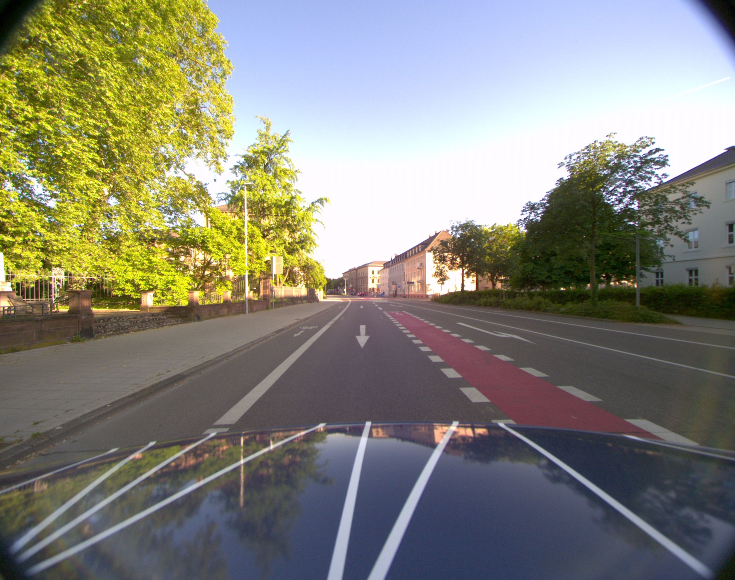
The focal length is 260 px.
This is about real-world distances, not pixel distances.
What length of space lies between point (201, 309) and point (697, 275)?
44419 millimetres

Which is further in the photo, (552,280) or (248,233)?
(552,280)

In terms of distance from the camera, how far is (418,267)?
63944 millimetres

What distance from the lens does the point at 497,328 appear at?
10.8 m

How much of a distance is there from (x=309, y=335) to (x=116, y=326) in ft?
22.2

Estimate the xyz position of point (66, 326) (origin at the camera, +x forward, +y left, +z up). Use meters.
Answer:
(7.12, 8.34, -0.92)

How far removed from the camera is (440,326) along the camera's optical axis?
11.8 meters

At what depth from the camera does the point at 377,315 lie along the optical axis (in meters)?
17.5

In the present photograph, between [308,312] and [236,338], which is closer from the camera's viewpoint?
[236,338]

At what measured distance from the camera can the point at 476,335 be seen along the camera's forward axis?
30.5ft

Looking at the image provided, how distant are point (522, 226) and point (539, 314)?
6255mm

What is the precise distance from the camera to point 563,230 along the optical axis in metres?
15.3

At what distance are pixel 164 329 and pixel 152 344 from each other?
10.2 feet

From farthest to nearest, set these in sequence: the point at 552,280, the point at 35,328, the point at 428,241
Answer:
1. the point at 428,241
2. the point at 552,280
3. the point at 35,328

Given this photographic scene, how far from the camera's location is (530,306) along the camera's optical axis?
768 inches

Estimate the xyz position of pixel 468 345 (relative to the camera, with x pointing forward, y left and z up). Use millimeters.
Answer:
(7721, -2970, -1566)

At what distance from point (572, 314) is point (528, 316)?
7.44 feet

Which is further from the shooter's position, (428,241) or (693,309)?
(428,241)

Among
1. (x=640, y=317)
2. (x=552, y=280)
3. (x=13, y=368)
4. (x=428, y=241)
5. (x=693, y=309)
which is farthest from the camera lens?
(x=428, y=241)

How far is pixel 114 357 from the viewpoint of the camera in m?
6.31

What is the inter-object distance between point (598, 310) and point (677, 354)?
8.94 m

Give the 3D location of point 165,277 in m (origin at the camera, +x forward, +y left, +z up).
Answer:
(14.90, 11.76, 0.87)

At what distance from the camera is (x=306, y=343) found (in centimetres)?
842
